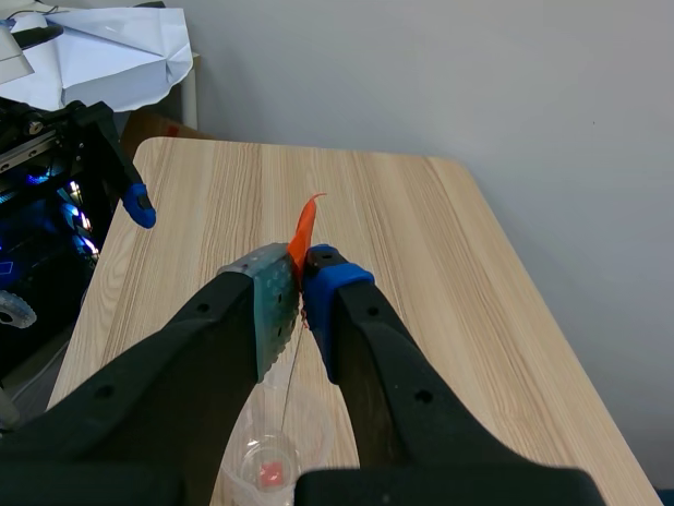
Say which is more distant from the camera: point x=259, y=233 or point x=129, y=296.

That would be point x=259, y=233.

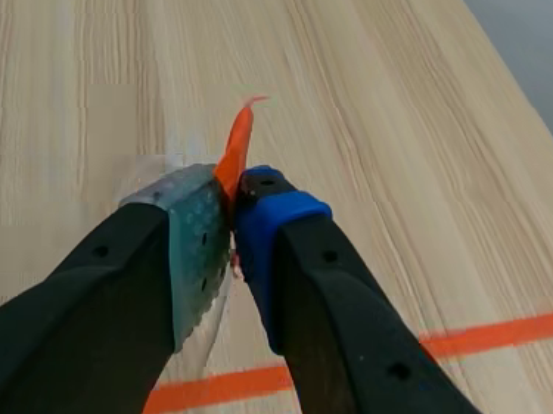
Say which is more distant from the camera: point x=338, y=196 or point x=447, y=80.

That would be point x=447, y=80.

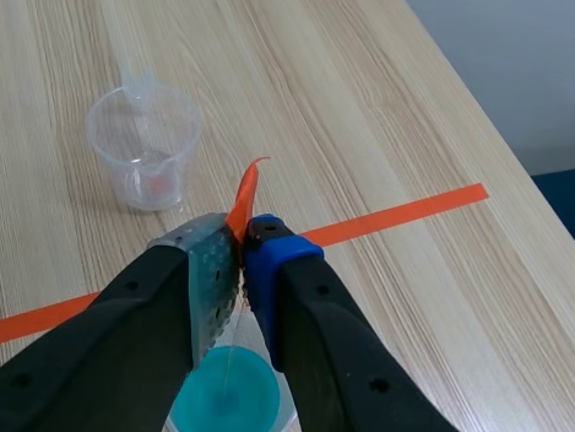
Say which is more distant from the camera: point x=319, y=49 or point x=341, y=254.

That would be point x=319, y=49.

